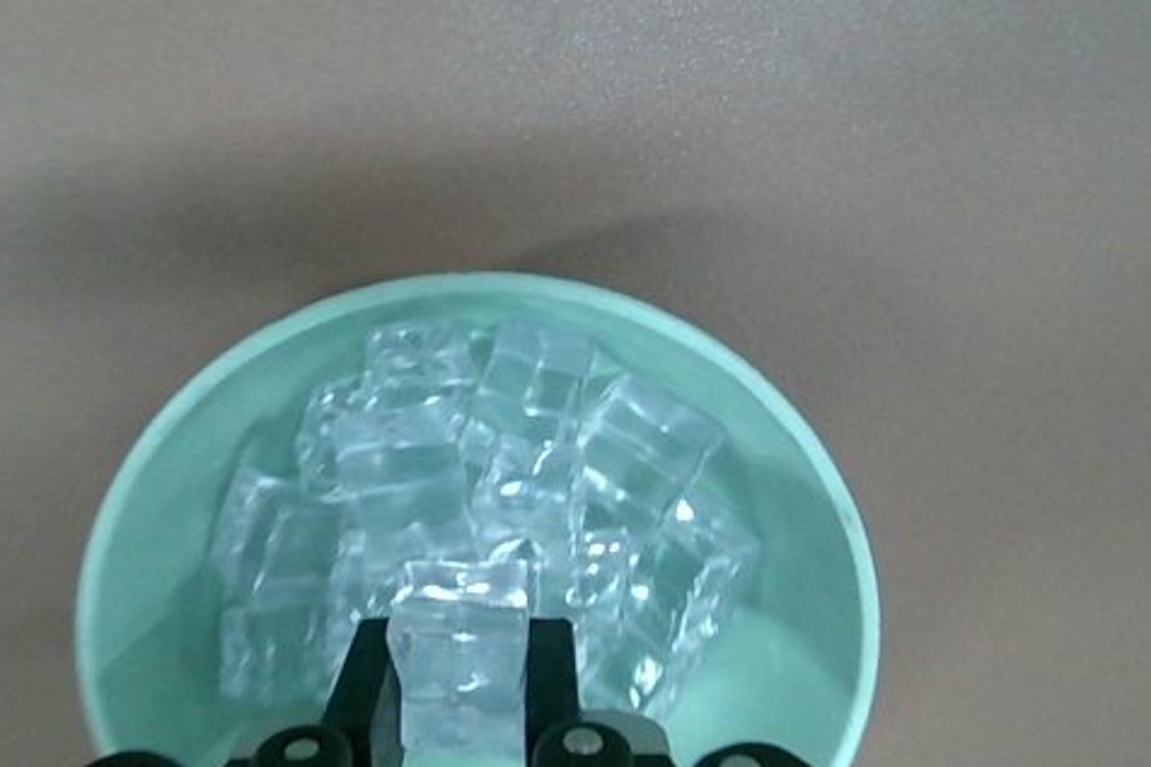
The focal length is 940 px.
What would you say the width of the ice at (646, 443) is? Around 2.3 centimetres, I'd say.
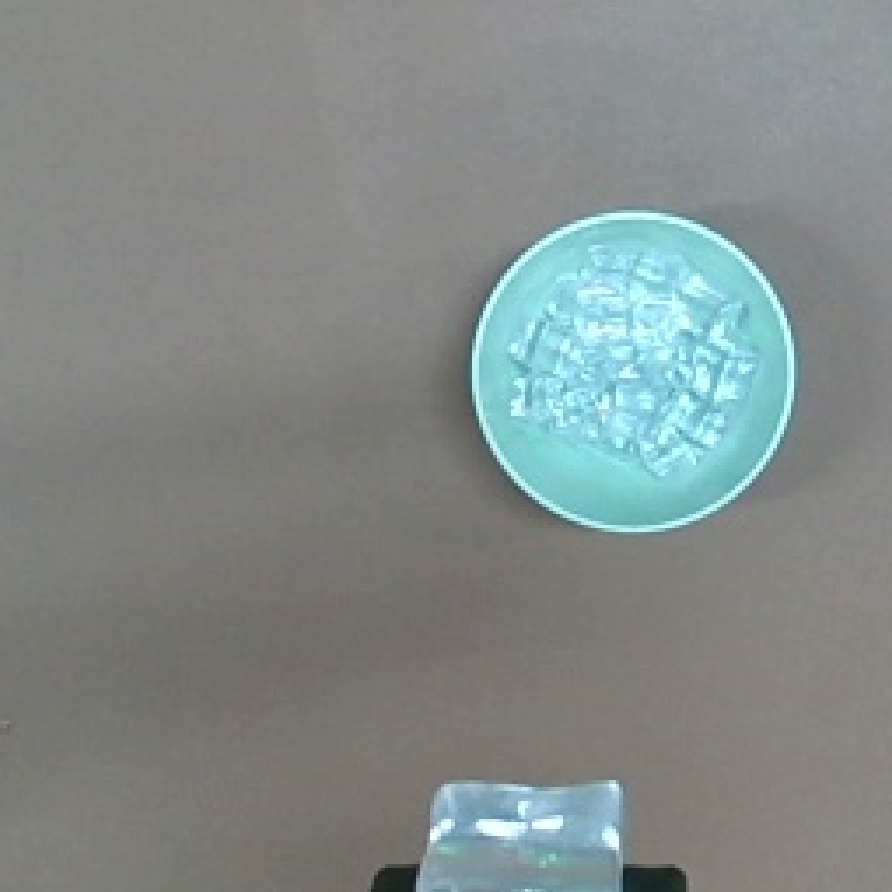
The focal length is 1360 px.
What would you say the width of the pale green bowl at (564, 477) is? Around 13.4 centimetres, I'd say.
